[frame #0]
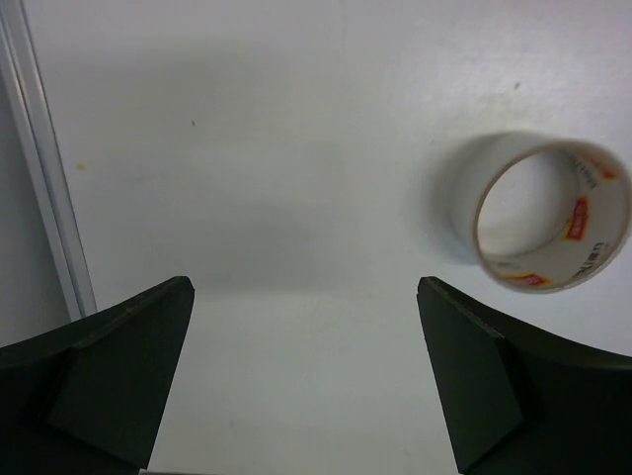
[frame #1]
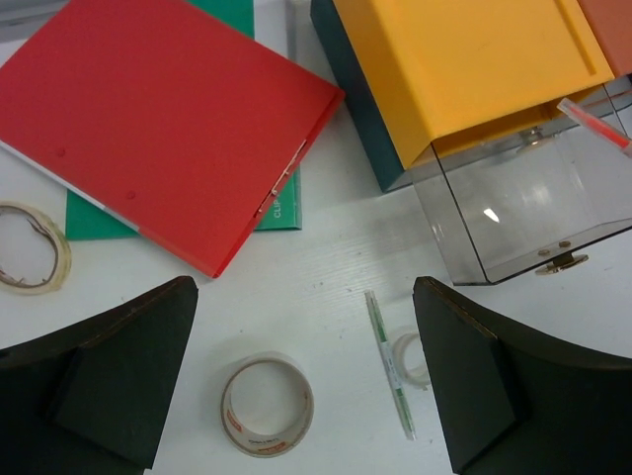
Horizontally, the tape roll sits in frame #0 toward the right.
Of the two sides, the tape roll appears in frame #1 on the left.
